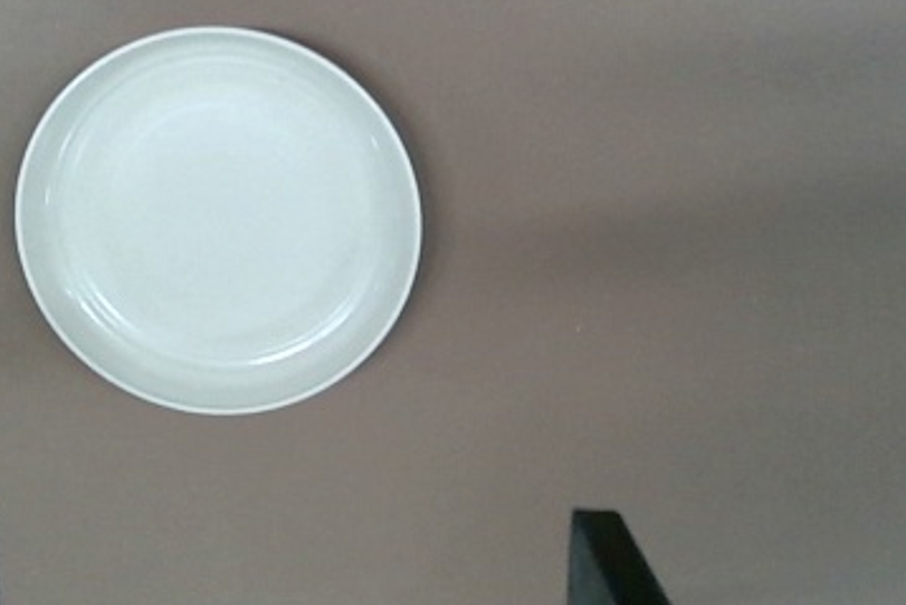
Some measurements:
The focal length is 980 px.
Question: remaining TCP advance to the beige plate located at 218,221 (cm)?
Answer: It's 33.7 centimetres.

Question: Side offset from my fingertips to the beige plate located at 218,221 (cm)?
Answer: 5.5 centimetres left, more or less.

